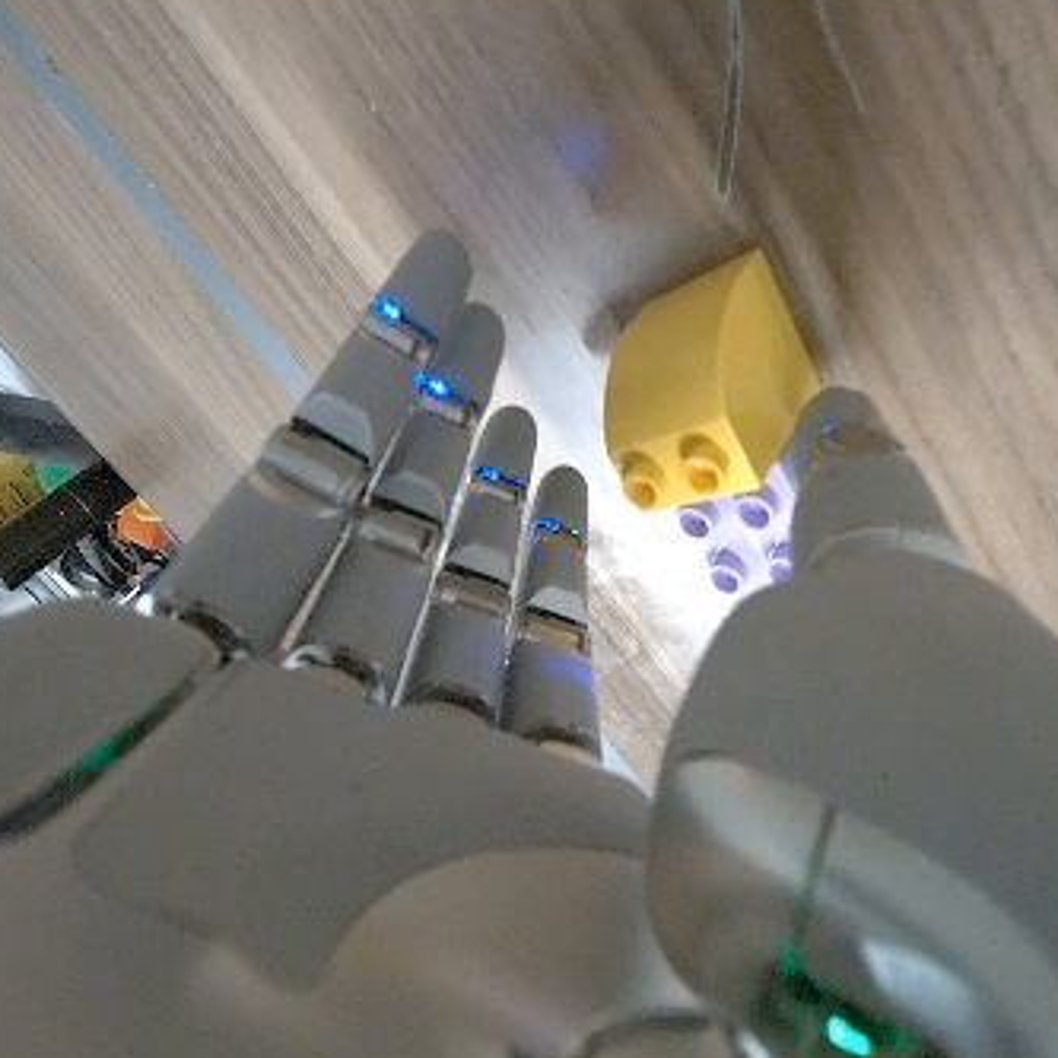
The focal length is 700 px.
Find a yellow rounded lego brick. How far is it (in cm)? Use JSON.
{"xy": [722, 373], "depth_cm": 12.7}
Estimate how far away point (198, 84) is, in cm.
20.4
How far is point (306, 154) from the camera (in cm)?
19.8
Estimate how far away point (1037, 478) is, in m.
0.146
